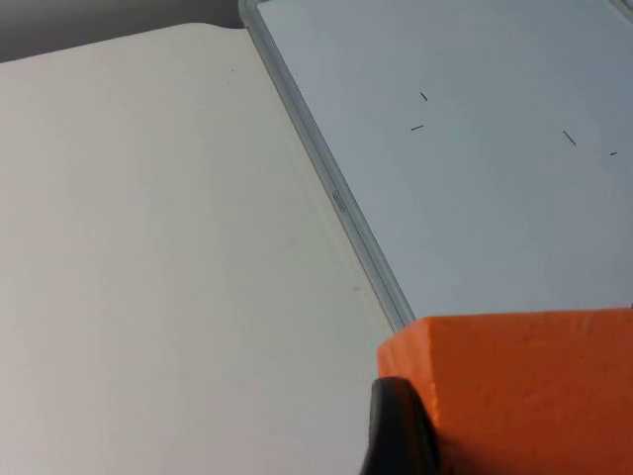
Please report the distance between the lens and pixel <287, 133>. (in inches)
I'd say 22.1 in.
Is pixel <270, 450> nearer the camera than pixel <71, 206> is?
Yes.
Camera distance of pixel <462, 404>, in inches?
Roughly 4.2 in from the viewpoint.
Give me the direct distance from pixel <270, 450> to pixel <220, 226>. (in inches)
About 7.4 in, straight-line.
